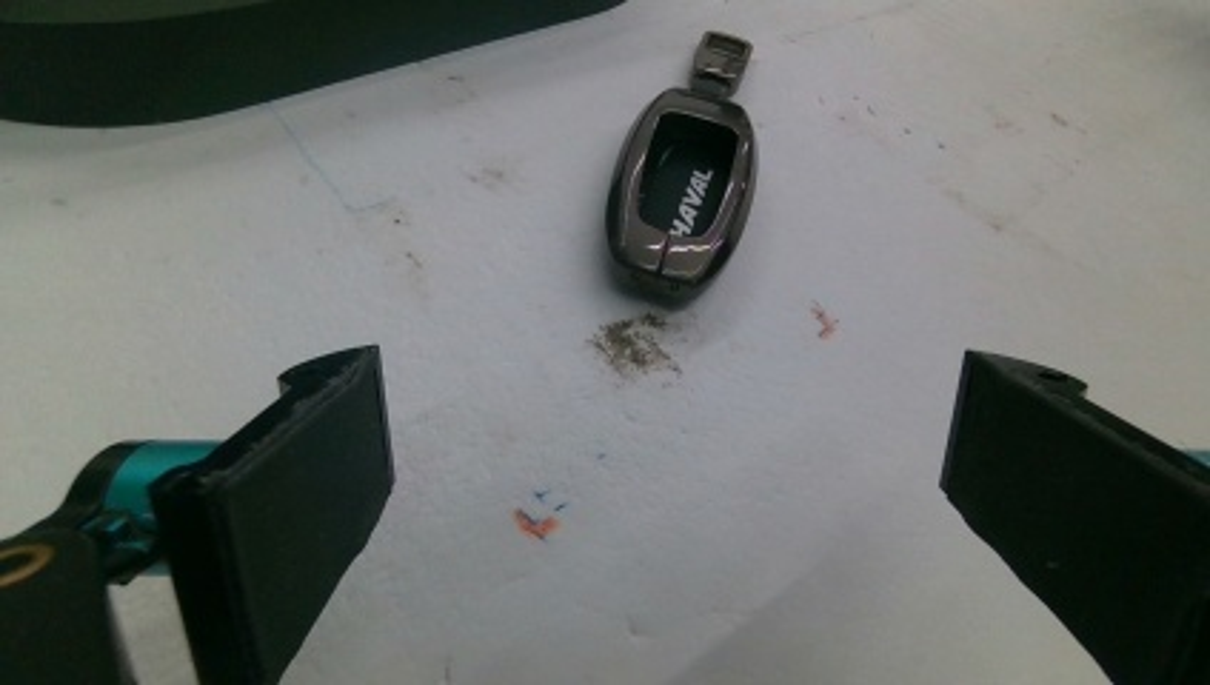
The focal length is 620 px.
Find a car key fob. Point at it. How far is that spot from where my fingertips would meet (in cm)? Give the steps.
Where the fingertips would meet: pixel (658, 383), depth ≈ 11.4 cm
Car key fob: pixel (683, 186), depth ≈ 18.5 cm
Forward = object depth − fingertip depth = 18.5 − 11.4 = 7.1 cm
Right of the fingertips ≈ 1.4 cm
Down from the fingertips ≈ -5.4 cm
Total distance = √(forward² + right² + down²) = √(7.1² + 1.4² + (-5.4)²) = 9.0 cm
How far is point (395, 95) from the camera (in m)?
0.211
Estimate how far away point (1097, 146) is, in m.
0.262
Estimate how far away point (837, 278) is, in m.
0.189
